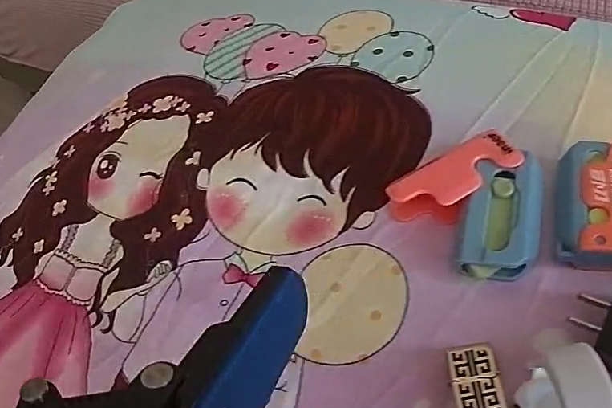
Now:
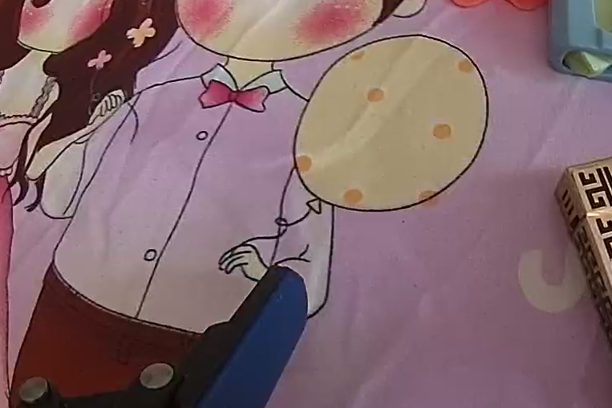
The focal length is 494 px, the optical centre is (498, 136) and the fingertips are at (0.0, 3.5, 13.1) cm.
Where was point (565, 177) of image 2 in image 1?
[445, 355]
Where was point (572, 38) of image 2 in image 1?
[463, 255]
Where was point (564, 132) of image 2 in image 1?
[457, 320]
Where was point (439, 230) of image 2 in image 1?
[366, 380]
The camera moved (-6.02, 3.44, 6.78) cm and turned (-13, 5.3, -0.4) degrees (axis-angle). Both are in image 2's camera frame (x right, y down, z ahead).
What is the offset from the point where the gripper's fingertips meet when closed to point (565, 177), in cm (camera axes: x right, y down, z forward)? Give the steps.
In image 1: (445, 355)
Lens distortion: noticeable, but triangulation still works here
Without the rotation = (445, 355) rotated by (13, -5.3, 0.4) degrees = (402, 233)
Disparity in x = 402 - 565 = -163 px
Pixels from centre = 402 - 498 = -96 px
Depth = (focal length · move right - pixels from centre · move ahead) / disparity = (494 · (-6.02) - (-96) · 6.78) / (-163) = (-2973.88 - (-650.88)) / (-163) = -2323 / (-163) = 14.3 cm
Right of the camera = (x - centre x) · depth / focal length = (565 - 498) · 14.3 / 494 = 1.9 cm
Down from the camera = (y - centre y) · depth / focal length = (177 - 136) · 14.3 / 494 = 1.2 cm
Offset = (right, down, depth) - fingertips = (1.9, 1.2, 14.3) - (0.0, 3.5, 13.1) = (1.9, -2.3, 1.2) cm
Between the fingers? no
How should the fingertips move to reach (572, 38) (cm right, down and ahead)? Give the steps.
In image 1: (463, 255)
Lens distortion: small
Without the rotation = (463, 255) rotated by (13, -5.3, 0.4) degrees = (418, 141)
Disparity in x = 418 - 572 = -154 px
Pixels from centre = 418 - 498 = -80 px
Depth = (focal length · move right - pixels from centre · move ahead) / disparity = (494 · (-6.02) - (-80) · 6.78) / (-154) = (-2973.88 - (-542.4)) / (-154) = -2431.48 / (-154) = 15.8 cm
Right of the camera = (x - centre x) · depth / focal length = (572 - 498) · 15.8 / 494 = 2.4 cm
Down from the camera = (y - centre y) · depth / focal length = (38 - 136) · 15.8 / 494 = -3.1 cm
Offset = (right, down, depth) - fingertips = (2.4, -3.1, 15.8) - (0.0, 3.5, 13.1) = (2.4, -6.6, 2.7) cm
Between the fingers? no
